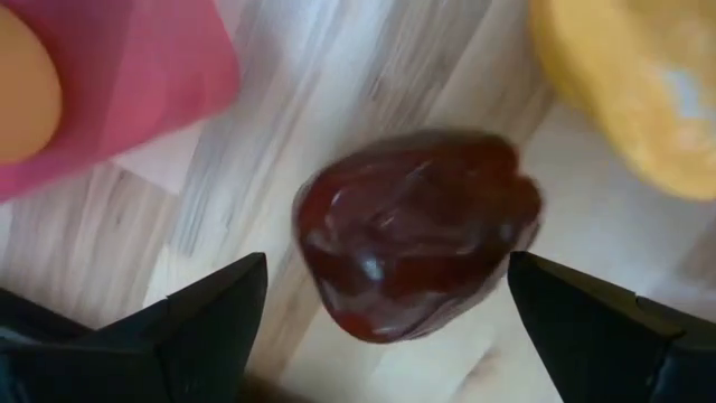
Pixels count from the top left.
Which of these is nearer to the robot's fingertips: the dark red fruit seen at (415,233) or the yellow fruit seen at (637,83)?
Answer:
The dark red fruit
